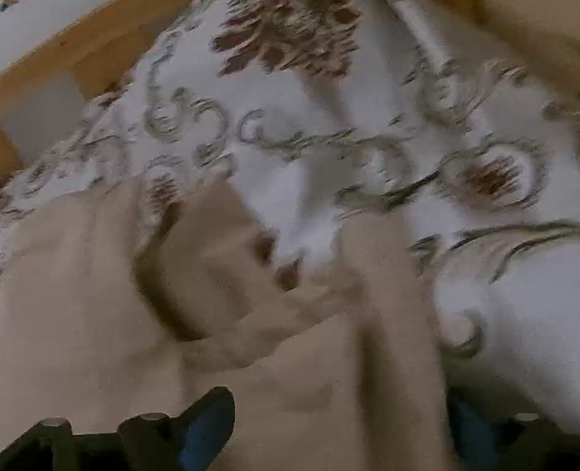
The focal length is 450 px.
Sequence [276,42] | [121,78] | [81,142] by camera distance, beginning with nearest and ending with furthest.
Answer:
1. [276,42]
2. [81,142]
3. [121,78]

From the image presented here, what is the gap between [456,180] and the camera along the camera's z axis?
223mm

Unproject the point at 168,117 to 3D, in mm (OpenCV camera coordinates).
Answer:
(-119, -115, 419)

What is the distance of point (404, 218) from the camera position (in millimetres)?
221

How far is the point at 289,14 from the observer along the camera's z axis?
1.284 feet

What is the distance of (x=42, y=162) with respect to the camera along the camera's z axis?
54.7cm

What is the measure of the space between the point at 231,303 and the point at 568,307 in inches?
6.68

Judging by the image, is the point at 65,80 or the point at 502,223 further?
the point at 65,80

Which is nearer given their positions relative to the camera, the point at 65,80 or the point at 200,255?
the point at 200,255

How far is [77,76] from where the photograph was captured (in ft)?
1.837

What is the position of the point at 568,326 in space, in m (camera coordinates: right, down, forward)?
(0.084, 0.026, 0.116)

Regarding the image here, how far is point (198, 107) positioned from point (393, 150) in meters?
0.192

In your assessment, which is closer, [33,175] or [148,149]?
[148,149]

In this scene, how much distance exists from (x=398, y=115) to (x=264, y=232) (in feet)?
0.433

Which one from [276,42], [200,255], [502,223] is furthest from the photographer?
[276,42]

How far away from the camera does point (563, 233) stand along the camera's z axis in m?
0.140

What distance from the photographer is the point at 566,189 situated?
15.7cm

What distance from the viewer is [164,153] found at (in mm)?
408

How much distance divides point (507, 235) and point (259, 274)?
0.134 meters

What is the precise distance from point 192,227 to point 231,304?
0.208 feet

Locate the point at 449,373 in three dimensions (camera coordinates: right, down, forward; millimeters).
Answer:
(53, 46, 139)

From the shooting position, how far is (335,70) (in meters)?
0.360
